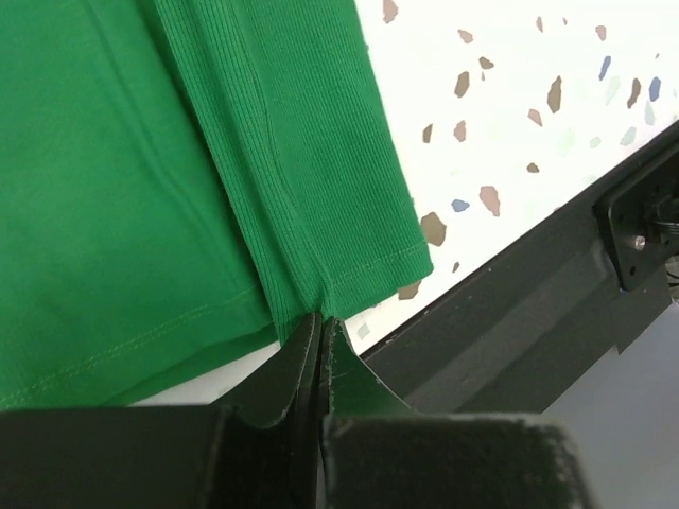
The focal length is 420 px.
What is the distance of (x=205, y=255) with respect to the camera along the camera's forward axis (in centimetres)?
16.0

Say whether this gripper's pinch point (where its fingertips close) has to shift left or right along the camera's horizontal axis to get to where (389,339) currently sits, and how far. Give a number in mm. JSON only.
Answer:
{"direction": "right", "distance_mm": 30}

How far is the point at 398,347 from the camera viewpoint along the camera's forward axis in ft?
0.693

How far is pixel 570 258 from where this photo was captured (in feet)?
0.845

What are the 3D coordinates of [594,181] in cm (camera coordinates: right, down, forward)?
(15.8, -4.9, 26.1)

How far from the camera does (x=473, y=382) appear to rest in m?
0.236

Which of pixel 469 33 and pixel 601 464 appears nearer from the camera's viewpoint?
pixel 469 33

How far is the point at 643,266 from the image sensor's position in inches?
10.95

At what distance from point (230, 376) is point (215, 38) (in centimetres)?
13.3

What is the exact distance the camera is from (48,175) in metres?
0.138

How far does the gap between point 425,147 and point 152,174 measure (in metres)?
0.124

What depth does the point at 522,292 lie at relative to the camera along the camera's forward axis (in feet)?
0.799

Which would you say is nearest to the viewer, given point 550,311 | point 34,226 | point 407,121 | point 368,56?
point 34,226

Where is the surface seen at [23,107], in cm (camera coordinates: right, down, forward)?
(-10.5, -4.9, 13.3)

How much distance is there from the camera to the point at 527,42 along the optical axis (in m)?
0.221

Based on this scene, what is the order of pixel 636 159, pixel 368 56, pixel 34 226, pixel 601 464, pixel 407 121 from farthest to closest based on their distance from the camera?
pixel 601 464 > pixel 636 159 > pixel 407 121 > pixel 368 56 > pixel 34 226

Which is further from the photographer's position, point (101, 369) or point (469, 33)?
point (469, 33)

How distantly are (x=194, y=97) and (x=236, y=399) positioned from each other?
0.115 meters

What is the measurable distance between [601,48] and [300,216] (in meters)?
0.219

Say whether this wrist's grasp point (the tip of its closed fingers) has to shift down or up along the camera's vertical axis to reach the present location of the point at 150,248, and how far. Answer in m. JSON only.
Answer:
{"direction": "up", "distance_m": 0.028}

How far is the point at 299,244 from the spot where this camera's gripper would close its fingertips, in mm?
34

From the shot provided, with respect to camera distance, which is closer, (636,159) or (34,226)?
(34,226)

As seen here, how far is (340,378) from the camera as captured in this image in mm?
91

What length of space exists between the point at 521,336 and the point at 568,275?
0.051m

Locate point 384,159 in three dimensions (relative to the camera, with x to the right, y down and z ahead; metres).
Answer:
(0.016, -0.042, 0.175)

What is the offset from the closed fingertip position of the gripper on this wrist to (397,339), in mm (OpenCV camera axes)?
(34, 17, 62)

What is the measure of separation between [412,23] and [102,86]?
0.134 metres
